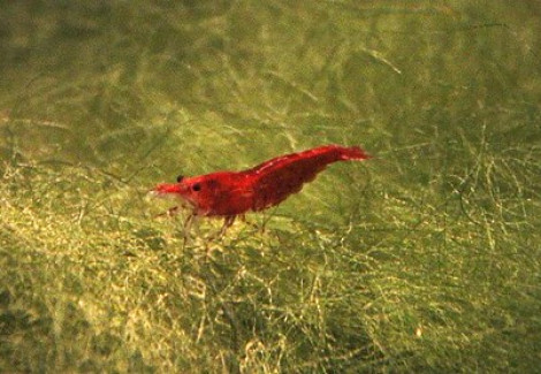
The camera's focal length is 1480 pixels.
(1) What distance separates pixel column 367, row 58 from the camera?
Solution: The camera sees pixel column 367, row 58 at a depth of 22.0 centimetres.
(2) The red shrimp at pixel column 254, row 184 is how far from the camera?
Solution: Measured from the camera, the red shrimp at pixel column 254, row 184 is 16.5 centimetres away.
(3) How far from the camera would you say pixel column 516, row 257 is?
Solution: Pixel column 516, row 257 appears at a camera distance of 16.2 centimetres.
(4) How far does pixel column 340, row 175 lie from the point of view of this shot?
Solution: In camera coordinates, pixel column 340, row 175 has a depth of 18.5 centimetres.
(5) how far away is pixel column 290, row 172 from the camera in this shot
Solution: From the lens, pixel column 290, row 172 is about 16.6 centimetres away.
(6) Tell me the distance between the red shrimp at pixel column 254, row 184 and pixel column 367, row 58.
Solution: The segment joining the red shrimp at pixel column 254, row 184 and pixel column 367, row 58 has a length of 6.0 centimetres.
